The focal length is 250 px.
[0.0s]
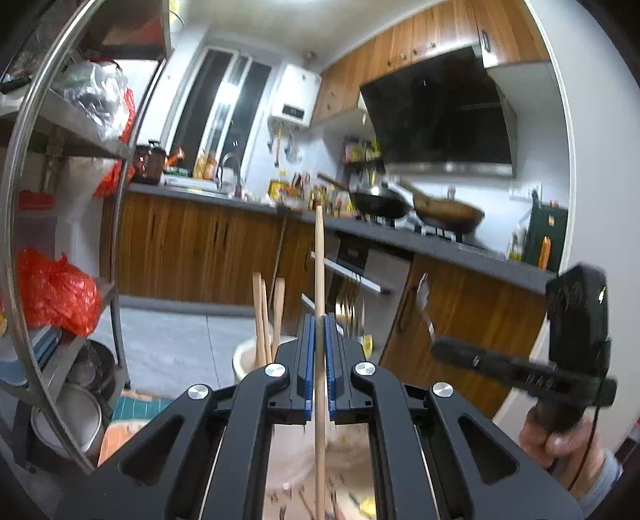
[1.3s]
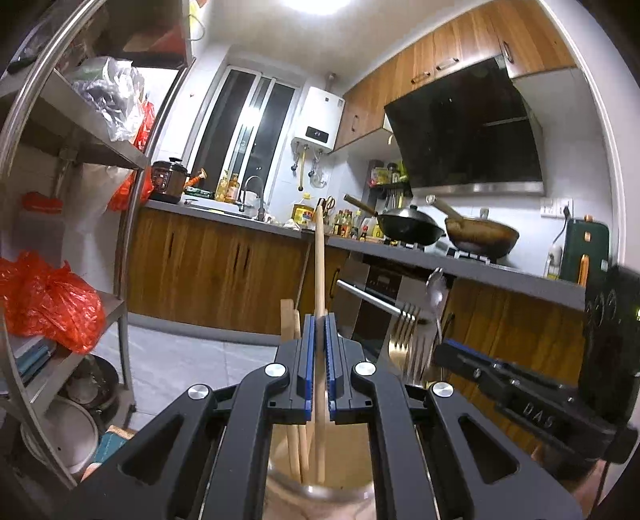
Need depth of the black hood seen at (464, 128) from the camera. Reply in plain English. Its depth is about 91.2 cm.
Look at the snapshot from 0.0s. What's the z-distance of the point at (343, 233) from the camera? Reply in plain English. Looks like 101.1 cm.
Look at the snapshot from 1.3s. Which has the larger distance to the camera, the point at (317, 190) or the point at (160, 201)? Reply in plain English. The point at (317, 190) sits farther back.
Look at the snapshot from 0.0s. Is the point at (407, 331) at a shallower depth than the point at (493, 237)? Yes
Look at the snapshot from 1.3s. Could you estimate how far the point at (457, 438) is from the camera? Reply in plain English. That's 4.6 cm.
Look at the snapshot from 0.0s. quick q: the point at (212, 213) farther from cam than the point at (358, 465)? Yes
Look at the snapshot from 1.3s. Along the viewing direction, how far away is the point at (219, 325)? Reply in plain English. Roughly 142.0 cm.
